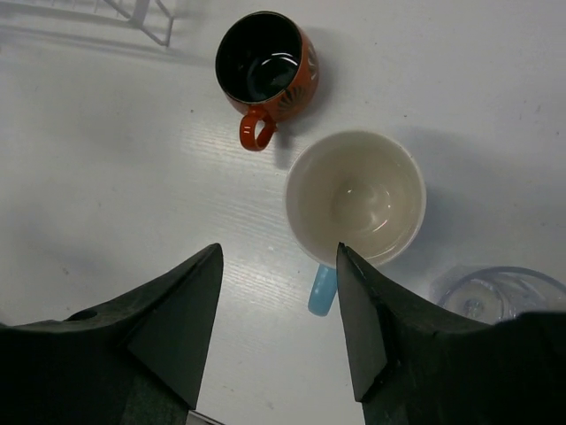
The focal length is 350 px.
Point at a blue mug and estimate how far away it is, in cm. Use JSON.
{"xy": [354, 199], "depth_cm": 28.8}
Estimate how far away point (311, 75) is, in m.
0.273
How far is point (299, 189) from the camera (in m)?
0.217
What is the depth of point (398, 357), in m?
0.065
